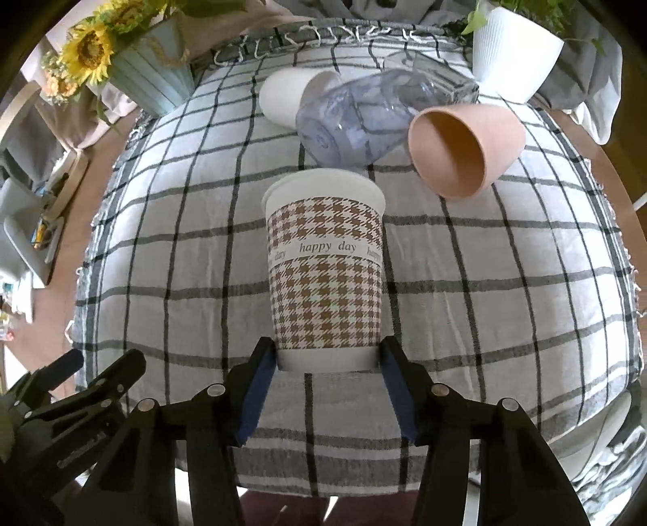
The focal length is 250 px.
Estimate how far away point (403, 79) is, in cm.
15.0
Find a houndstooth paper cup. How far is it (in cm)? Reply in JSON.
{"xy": [322, 214], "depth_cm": 10.1}
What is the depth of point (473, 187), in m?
0.149
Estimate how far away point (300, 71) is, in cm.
16.1
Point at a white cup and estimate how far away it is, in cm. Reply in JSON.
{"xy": [288, 88], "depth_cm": 16.3}
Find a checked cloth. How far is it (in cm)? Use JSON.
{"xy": [508, 291], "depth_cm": 15.2}
